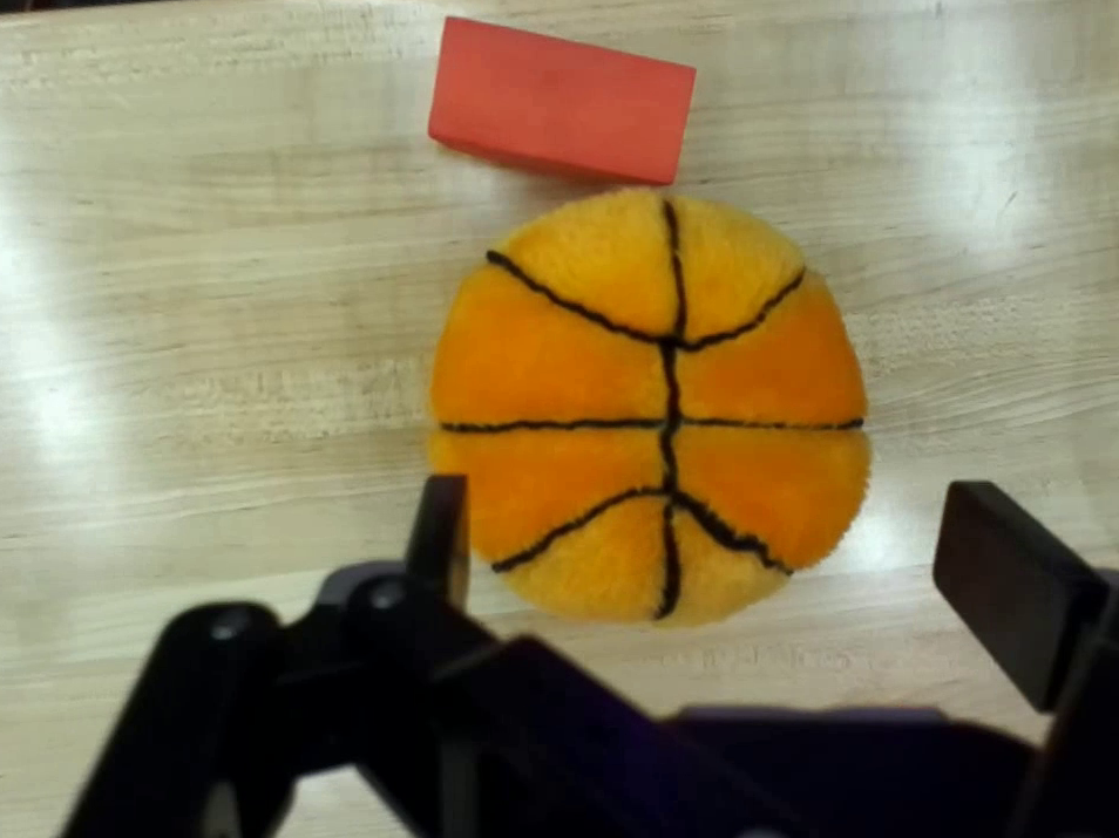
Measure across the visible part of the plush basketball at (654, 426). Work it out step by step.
Actual span ≈ 12.5 cm
Edges: (549, 213), (743, 605)
Apparent span = √((743 - 549)² + (605 - 213)²) = 437 px
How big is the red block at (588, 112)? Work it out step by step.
Actual span ≈ 7.9 cm
Edges: (436, 81), (683, 132)
Apparent span = √((683 - 436)² + (132 - 81)²) = 252 px
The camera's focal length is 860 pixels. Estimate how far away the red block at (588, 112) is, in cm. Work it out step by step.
Distance = focal length × actual span / apparent span = 860 × 7.9 / 252 = 27.0 cm
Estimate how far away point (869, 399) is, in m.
0.34
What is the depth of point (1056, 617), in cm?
12.5
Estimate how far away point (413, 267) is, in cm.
31.7
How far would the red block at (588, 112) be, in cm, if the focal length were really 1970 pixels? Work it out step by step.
Distance = focal length × actual span / apparent span = 1970 × 7.9 / 252 = 61.8 cm
